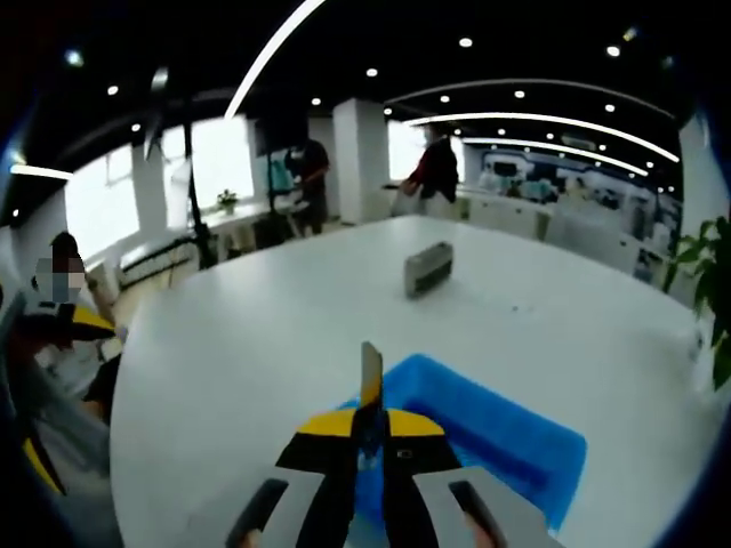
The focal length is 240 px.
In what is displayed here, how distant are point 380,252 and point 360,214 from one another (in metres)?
3.520

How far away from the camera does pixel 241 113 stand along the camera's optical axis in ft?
9.981

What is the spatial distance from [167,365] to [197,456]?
171 millimetres

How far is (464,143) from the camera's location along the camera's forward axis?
4.771 meters

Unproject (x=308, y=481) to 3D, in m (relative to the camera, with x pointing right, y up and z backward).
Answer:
(-0.016, -0.050, -0.048)

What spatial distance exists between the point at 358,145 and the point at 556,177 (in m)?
4.089

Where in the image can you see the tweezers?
(371, 378)

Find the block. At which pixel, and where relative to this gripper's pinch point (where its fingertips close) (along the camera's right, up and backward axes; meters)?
[428, 268], offset (0.095, 0.096, -0.266)

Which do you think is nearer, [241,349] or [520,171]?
[241,349]

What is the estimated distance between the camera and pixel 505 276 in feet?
1.533

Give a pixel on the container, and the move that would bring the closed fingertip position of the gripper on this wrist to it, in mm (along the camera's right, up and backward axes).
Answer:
(497, 432), offset (98, -52, -23)

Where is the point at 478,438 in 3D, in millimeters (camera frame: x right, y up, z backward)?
(92, -126, -161)

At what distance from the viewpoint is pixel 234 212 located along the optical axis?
2346 millimetres

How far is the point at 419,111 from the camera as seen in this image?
3.632 m

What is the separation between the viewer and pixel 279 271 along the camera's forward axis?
54.2cm

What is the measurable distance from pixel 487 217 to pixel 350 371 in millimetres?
2576

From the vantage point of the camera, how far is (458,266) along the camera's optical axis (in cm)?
52.2

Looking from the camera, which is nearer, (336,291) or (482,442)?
(482,442)

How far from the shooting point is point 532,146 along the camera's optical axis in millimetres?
3882

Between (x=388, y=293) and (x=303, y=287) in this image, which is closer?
(x=388, y=293)
